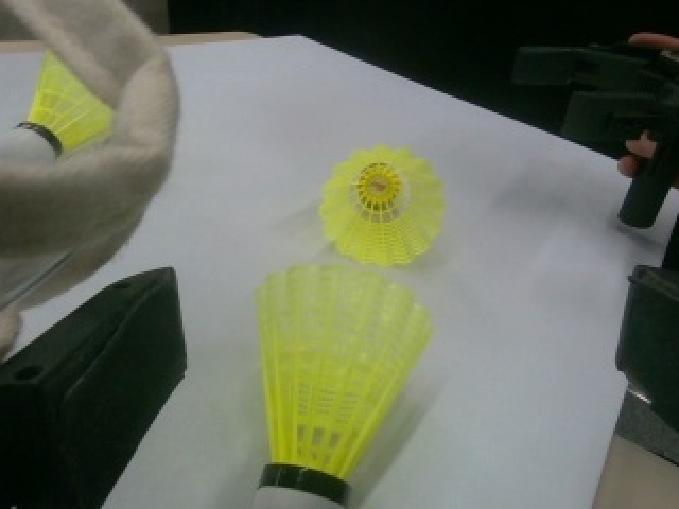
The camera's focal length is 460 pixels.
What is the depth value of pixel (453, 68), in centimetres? Pixel (453, 68) has a depth from the camera of 79.2 centimetres.
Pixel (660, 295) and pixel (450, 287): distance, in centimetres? In the real scene, pixel (660, 295) and pixel (450, 287) are separated by 16.8 centimetres, point to point.
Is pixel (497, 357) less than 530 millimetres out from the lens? yep
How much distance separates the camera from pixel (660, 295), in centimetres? The camera is separated from pixel (660, 295) by 7.9 centimetres.
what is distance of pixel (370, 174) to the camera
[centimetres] The camera sees pixel (370, 174) at a depth of 26.8 centimetres.
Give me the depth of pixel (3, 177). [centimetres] The range from the camera to pixel (3, 177) is 4.2 centimetres.
